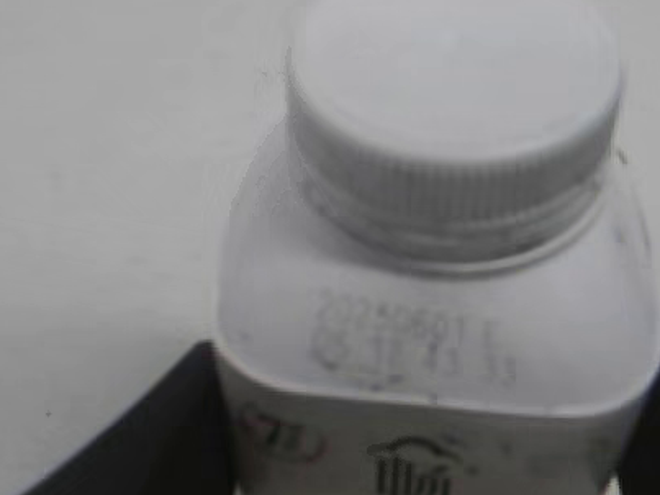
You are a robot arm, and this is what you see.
If I wanted my jaws lined up with the white cap, how far would I slide sideways? Use mm. No need to be exact. Don't use digits. Right two millimetres.
In end-effector terms, how much left/right and up/down until the tool tip points at the bottle? Use mm. No need to be exact. Don't use digits. Right zero millimetres, up twenty-eight millimetres.
So how far away from us is the white cap in this picture? Use mm. No need to be exact. Don't use digits. Eighty-three millimetres.
Where does the white cap lie vertically with respect to the gripper's line of approach, according to the wrist camera? Use mm. No need to be exact. Don't use digits. Up fifty-four millimetres.
What's the depth to the bottle? Use mm. No need to be exact. Don't use digits. Eighty-five millimetres.
